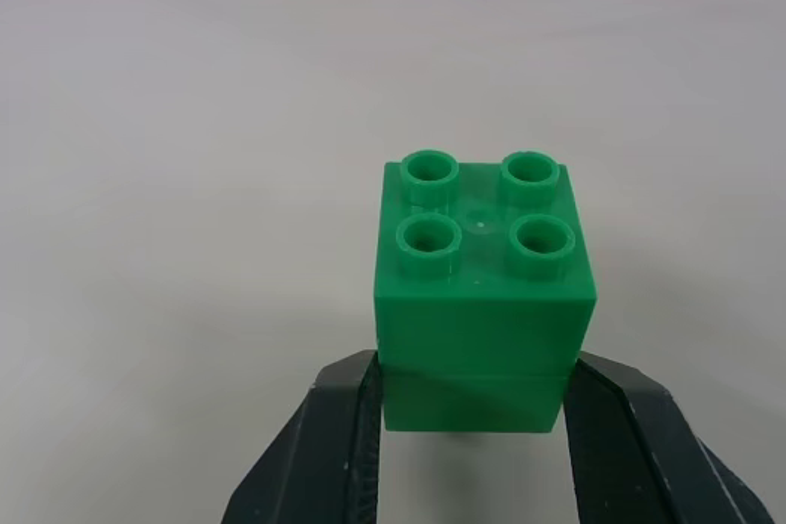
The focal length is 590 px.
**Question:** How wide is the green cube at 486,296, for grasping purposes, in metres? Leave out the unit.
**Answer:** 0.031

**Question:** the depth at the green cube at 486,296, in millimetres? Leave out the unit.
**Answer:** 84

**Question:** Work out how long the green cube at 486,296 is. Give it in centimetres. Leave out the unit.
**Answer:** 4.6

